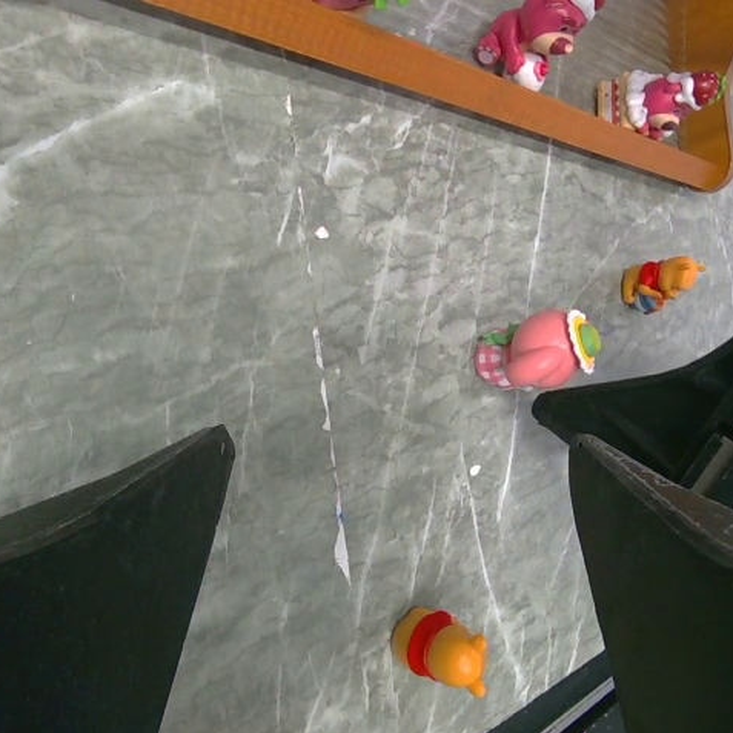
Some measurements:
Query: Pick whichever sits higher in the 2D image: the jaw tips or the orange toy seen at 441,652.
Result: In the 2D image, the jaw tips appear higher than the orange toy seen at 441,652.
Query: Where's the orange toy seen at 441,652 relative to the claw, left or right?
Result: Right for the orange toy seen at 441,652.
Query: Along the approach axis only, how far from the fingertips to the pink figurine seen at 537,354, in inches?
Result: 4.2 in or so.
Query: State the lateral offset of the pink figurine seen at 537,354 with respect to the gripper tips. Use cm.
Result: 6.0 cm to the right, roughly.
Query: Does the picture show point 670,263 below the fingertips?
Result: No.
